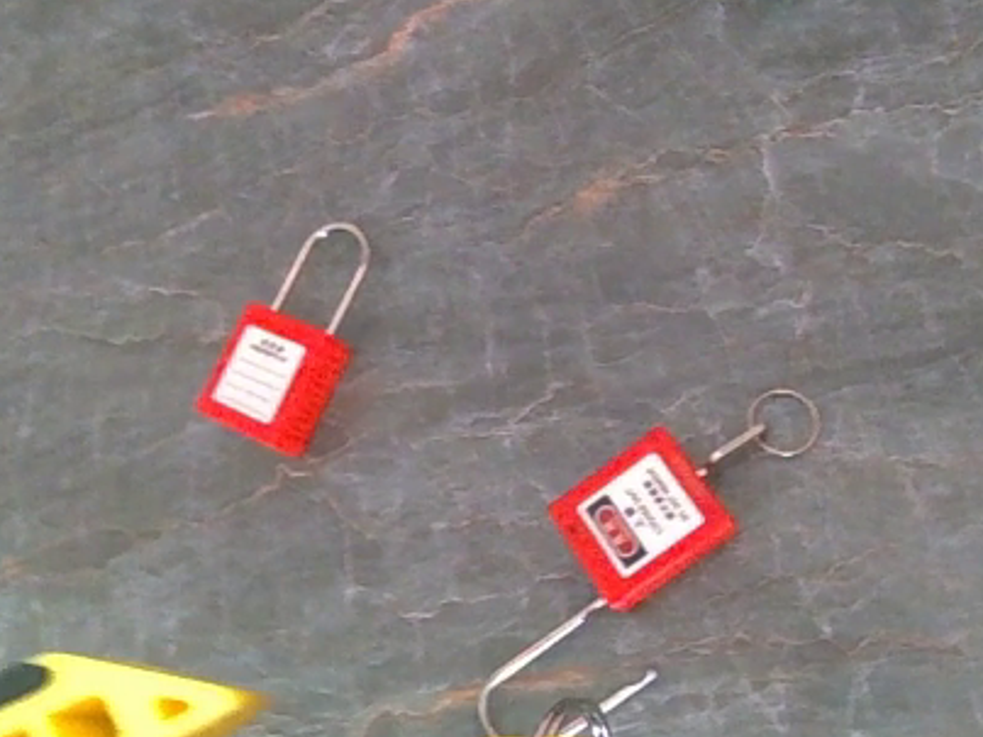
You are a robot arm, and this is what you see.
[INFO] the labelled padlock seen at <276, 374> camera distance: 34 cm.
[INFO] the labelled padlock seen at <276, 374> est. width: 4 cm.
